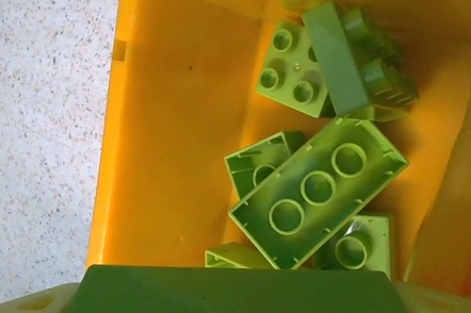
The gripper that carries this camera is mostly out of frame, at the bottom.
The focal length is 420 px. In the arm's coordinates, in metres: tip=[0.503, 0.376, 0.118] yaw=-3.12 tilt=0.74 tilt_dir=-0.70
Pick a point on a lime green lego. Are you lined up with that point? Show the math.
Lime green lego: pixel (310, 197)
Going straight down, the gripper lands at: (236, 302)
Error right in the image: about -0.013 m (measured parallel to the ground, though from here the point appears right of the landing spot)
Error up in the image: about 0.016 m
Image right, in the arm's axes = (cos(yaw), sin(yaw)) = (cos(-3.12), sin(-3.12)) = (-1.000, -0.022)
Image up, in the arm's axes = (-sin(yaw), cos(yaw)) = (0.022, -1.000)
Move = error right * image right + error up * image up = -0.013 * (-1.000, -0.022) + 0.016 * (0.022, -1.000) = (0.013, -0.016) m
New position = tip + move = (0.503, 0.376) + (0.013, -0.016) = (0.516, 0.360) m
Length of the move = sqrt(0.013^2 + (-0.016)^2) = 0.021 m
Lined up (within 0.02 m)? 0.021 >= 0.02, so no
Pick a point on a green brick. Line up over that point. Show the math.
Green brick: pixel (291, 80)
Going straight down, the gripper lands at: (236, 302)
Error right in the image: about -0.025 m (measured parallel to the ground, though from here the point appears right of the landing spot)
Error up in the image: about 0.063 m
Image right, in the arm's axes = (cos(yaw), sin(yaw)) = (cos(-3.12), sin(-3.12)) = (-1.000, -0.022)
Image up, in the arm's axes = (-sin(yaw), cos(yaw)) = (0.022, -1.000)
Move = error right * image right + error up * image up = -0.025 * (-1.000, -0.022) + 0.063 * (0.022, -1.000) = (0.026, -0.062) m
New position = tip + move = (0.503, 0.376) + (0.026, -0.062) = (0.529, 0.314) m
Length of the move = sqrt(0.026^2 + (-0.062)^2) = 0.067 m
Lined up before moving (within 0.02 m)? 0.067 >= 0.02, so no
